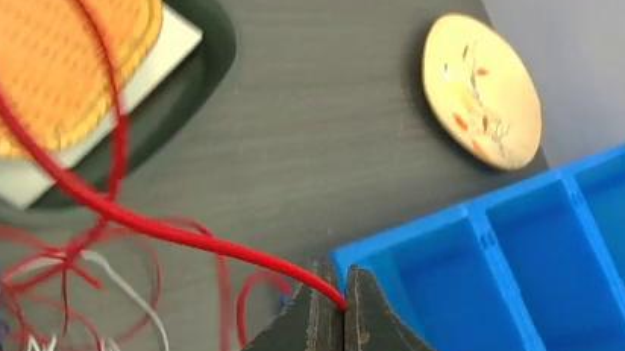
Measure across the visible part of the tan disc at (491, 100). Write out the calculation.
Real size ≈ 19.1 cm
Edge pixels: (428, 38), (538, 147)
Size in the image = √((538 − 428)² + (147 − 38)²) = 155 px
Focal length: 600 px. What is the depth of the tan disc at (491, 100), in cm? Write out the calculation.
Depth = focal length × real size / size in the image = 600 × 19.1 / 155 = 73.9 cm
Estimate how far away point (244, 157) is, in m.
0.52
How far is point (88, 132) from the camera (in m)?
0.37
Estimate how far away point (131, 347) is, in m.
0.42
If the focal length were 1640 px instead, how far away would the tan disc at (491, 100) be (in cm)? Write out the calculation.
Depth = focal length × real size / size in the image = 1640 × 19.1 / 155 = 202.1 cm
